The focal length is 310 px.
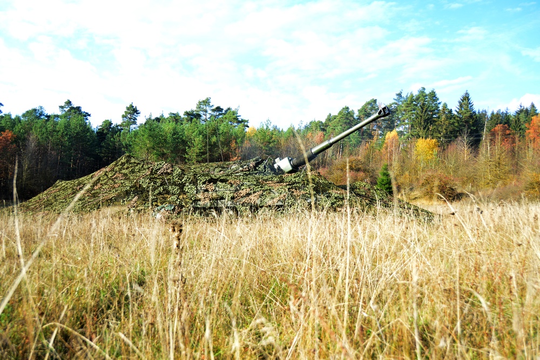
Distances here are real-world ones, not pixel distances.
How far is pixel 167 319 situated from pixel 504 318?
1.56m

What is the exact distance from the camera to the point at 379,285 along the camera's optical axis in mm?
1624

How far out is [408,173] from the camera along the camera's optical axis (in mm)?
24625

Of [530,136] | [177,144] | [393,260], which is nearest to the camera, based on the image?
[393,260]

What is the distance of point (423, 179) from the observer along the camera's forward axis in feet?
67.5

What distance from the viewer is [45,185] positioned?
23.7m

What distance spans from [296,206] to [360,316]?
307 cm

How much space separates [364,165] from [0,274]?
2710 centimetres

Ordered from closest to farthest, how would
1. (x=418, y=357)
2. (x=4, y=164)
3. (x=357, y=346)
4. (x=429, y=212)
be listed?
(x=418, y=357) → (x=357, y=346) → (x=429, y=212) → (x=4, y=164)

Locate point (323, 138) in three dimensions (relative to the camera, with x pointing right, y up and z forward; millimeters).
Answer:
(6726, 5137, 38906)

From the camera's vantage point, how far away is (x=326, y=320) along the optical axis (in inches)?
55.4

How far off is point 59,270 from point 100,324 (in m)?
0.83

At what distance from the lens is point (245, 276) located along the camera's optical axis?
2.04 metres

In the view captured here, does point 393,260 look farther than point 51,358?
Yes

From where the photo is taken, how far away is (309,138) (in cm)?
3441

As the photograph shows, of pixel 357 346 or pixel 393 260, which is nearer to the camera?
pixel 357 346

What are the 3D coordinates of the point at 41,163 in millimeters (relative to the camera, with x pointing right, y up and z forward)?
(-18832, 1334, 25594)

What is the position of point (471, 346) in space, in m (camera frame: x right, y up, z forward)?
(0.83, -0.69, 1.28)

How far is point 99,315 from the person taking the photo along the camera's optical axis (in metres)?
1.71

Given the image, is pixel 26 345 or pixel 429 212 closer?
pixel 26 345

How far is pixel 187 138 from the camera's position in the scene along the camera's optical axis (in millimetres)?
30000

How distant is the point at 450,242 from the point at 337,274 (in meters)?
1.39

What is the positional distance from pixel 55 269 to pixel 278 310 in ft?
5.50
